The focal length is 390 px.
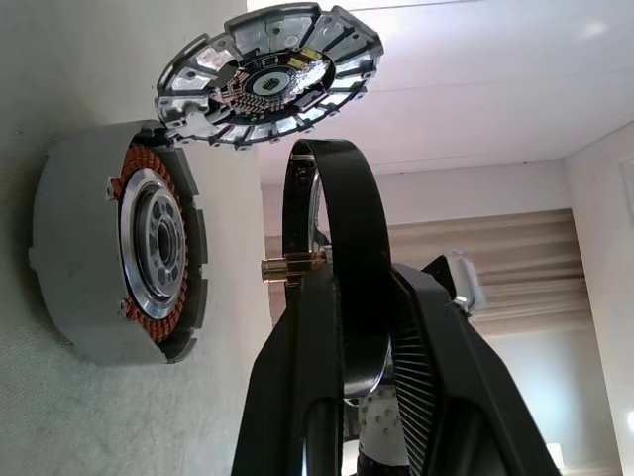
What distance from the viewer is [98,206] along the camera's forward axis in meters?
0.109

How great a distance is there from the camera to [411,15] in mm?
1019

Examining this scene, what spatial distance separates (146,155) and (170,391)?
13.2cm

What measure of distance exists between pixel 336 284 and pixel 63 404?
0.347 ft

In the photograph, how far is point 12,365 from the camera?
10.4cm

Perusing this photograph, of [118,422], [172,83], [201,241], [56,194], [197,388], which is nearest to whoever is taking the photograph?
[56,194]

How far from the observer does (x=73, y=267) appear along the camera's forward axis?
0.107 metres

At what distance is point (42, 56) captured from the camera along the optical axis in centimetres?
12.6

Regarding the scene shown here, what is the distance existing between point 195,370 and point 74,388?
0.131 m

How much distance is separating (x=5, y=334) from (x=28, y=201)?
39 millimetres

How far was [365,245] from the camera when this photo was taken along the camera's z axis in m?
0.091

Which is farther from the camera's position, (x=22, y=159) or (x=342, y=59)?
(x=342, y=59)

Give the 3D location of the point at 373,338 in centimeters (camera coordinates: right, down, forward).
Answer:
(1.3, 2.3, 9.2)

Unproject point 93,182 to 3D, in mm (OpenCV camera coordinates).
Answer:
(-64, -16, 110)

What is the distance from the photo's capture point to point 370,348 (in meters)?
0.093

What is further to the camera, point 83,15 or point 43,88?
point 83,15

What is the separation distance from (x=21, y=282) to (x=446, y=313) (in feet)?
0.377

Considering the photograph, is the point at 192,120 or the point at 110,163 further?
the point at 192,120

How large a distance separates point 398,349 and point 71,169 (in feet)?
0.333

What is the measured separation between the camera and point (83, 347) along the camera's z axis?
122mm

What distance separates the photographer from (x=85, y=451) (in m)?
0.133

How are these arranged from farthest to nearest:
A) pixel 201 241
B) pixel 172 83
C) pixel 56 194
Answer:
pixel 201 241 → pixel 172 83 → pixel 56 194

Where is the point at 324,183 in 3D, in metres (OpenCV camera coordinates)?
(0.002, -0.014, 0.098)
